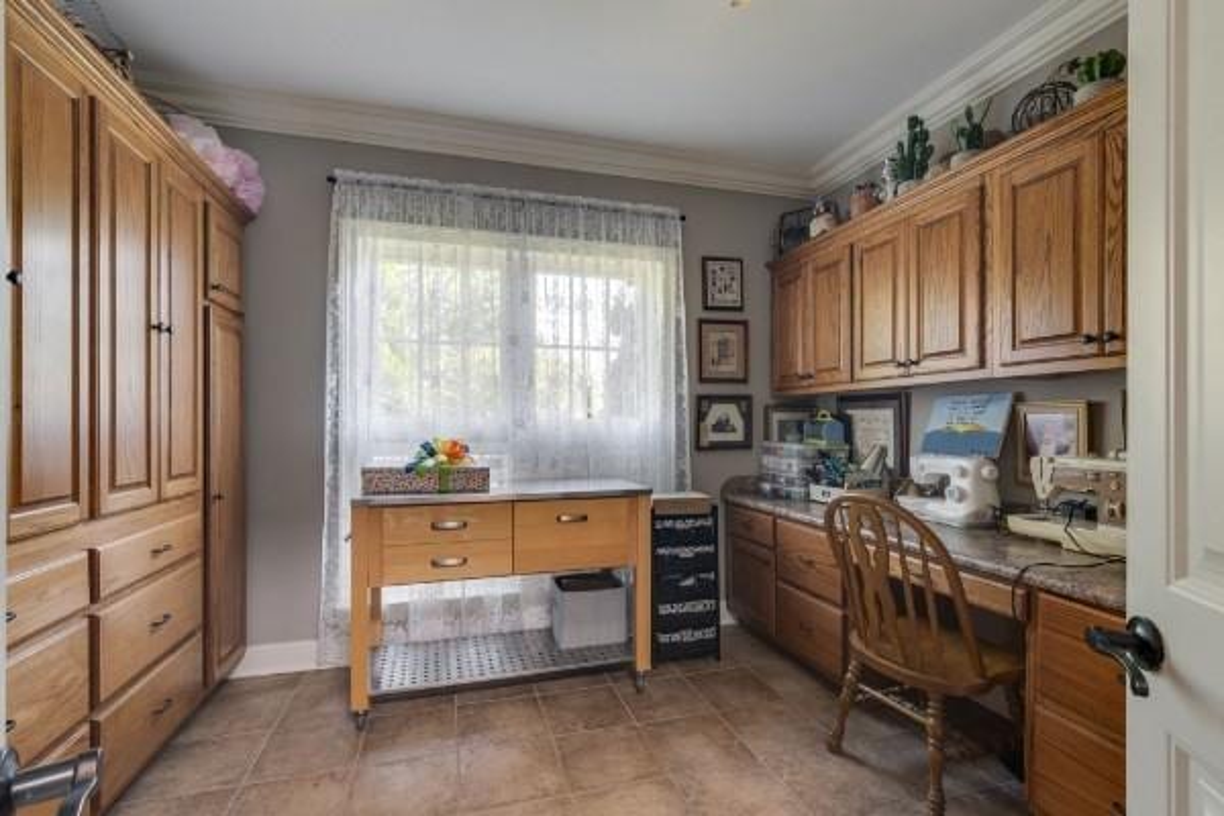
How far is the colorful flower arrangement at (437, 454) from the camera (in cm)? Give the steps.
Edges: (404, 466), (471, 458)
True size ≈ 28.7 cm
Apparent size = √((471 − 404)² + (466 − 458)²) = 67 px
Focal length ≈ 580 px
Depth = focal length × true size ÷ apparent size = 580 × 28.7 ÷ 67 = 248.4 cm
